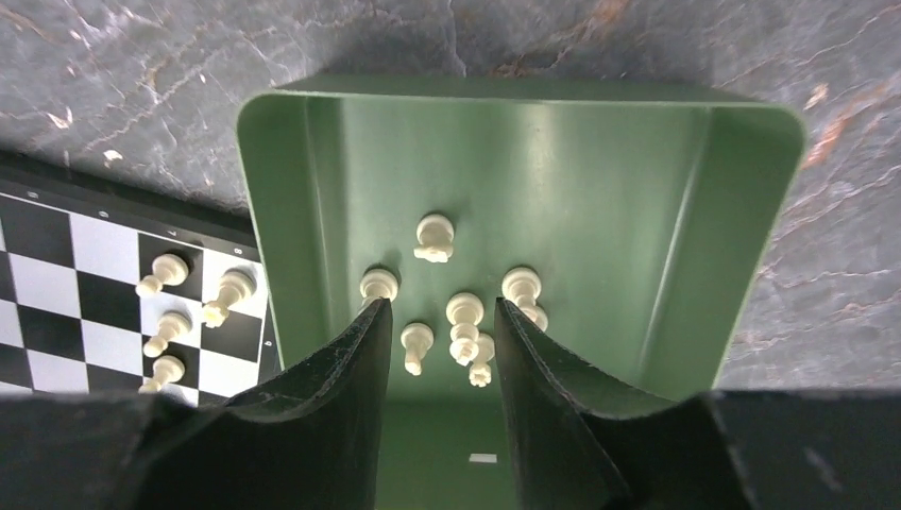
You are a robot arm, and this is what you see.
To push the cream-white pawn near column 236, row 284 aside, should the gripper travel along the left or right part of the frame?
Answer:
left
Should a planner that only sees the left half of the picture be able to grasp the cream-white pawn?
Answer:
yes
